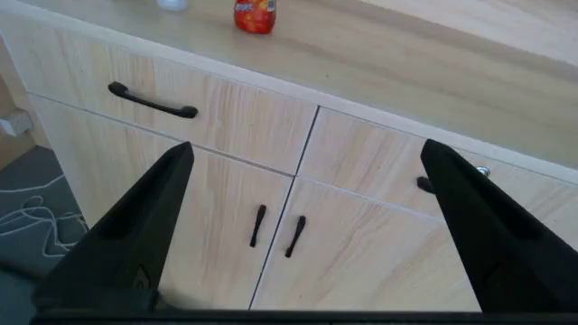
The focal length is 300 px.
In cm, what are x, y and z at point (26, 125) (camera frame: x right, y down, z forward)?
(-115.0, -16.5, 129.3)

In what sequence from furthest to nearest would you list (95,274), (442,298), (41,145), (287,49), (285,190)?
(41,145) → (442,298) → (285,190) → (287,49) → (95,274)

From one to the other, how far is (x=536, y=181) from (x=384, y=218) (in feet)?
0.731

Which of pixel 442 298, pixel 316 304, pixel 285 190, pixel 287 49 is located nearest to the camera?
pixel 287 49

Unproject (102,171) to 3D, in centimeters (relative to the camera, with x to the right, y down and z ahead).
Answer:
(-36.4, 1.6, 57.7)

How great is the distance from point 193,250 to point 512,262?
2.510 ft

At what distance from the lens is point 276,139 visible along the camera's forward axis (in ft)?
1.406

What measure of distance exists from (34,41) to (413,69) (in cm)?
53.4

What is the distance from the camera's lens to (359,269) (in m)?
0.668

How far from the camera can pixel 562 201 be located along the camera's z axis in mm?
427

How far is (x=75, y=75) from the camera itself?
0.414 m

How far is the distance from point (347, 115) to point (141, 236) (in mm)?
337

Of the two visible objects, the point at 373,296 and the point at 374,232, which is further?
the point at 373,296

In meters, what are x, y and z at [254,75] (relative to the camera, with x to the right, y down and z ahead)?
(-0.041, -0.108, 0.363)

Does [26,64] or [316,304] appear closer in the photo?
[26,64]

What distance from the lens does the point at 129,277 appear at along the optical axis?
7.1 centimetres

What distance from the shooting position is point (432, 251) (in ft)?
1.912

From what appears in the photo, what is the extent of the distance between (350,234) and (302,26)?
0.386 metres

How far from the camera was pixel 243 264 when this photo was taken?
2.437 ft

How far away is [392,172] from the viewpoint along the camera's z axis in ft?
1.458

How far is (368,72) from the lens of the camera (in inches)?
16.66

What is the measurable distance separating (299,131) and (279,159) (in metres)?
0.064

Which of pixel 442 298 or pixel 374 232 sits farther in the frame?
pixel 442 298
